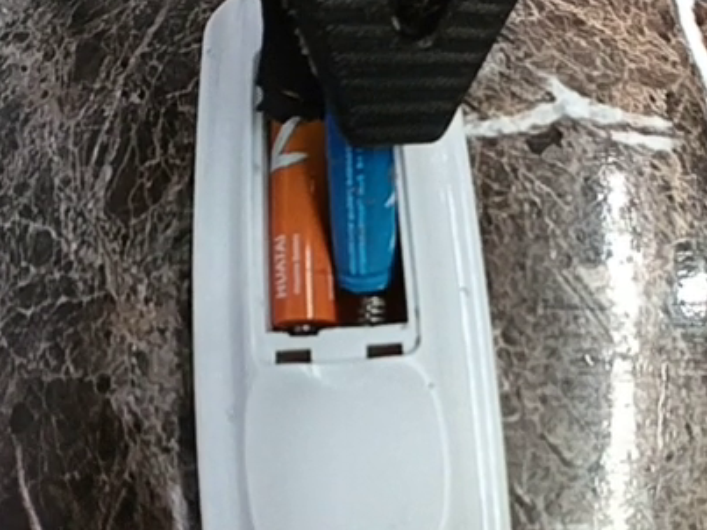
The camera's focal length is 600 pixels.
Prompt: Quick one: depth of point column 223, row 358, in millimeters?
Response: about 91 mm

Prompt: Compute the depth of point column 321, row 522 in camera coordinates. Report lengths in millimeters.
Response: about 81 mm

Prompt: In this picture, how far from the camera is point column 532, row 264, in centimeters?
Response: about 11.2 cm

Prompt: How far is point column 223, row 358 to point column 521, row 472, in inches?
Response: about 2.2 in

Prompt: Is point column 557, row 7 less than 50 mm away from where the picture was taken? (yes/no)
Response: no

